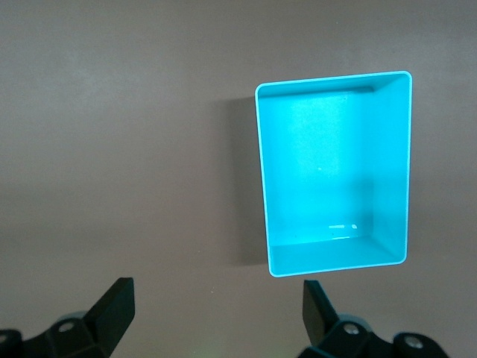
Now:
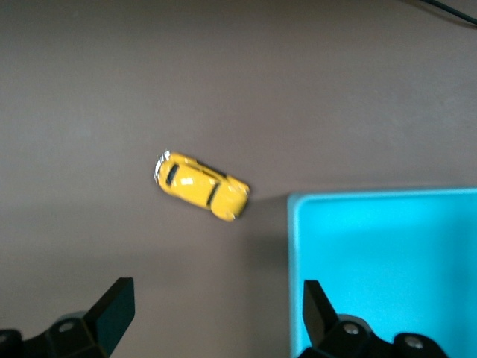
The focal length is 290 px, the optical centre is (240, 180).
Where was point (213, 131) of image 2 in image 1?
[227, 42]
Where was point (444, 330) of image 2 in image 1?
[365, 185]
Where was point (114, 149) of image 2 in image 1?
[160, 50]
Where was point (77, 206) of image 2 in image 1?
[133, 88]
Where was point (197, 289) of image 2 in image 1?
[210, 149]
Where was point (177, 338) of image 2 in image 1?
[196, 182]
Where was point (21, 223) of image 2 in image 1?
[94, 98]
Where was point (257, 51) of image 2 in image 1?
out of view
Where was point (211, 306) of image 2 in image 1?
[219, 162]
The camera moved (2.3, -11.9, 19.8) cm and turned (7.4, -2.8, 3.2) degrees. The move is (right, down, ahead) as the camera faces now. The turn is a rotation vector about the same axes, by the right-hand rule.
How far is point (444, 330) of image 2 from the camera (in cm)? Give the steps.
Match in image 1: (365, 185)
Lens distortion: small
Corrected for the turn = (365, 185) rotated by (-7.4, 2.8, -3.2) degrees = (385, 216)
Shift in y = 216 - 330 = -114 px
Pixels from centre = 216 - 180 = 36 px
Depth = (focal length × move down - pixels from centre × move ahead) / shift = (290 × (-11.9) - 36 × 19.8) / (-114) = (-3451 - 712.8) / (-114) = -4163.8 / (-114) = 36.5 cm
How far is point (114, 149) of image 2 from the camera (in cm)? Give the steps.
Match in image 1: (160, 50)
Lens distortion: small
Corrected for the turn = (160, 50) rotated by (-7.4, 2.8, -3.2) degrees = (173, 98)
Shift in x = 173 - 114 = 59 px
Pixels from centre = 173 - 240 = -67 px
Depth = (focal length × move right - pixels from centre × move ahead) / shift = (290 × 2.3 - (-67) × 19.8) / 59 = (667 - (-1326.6)) / 59 = 1993.6 / 59 = 33.8 cm
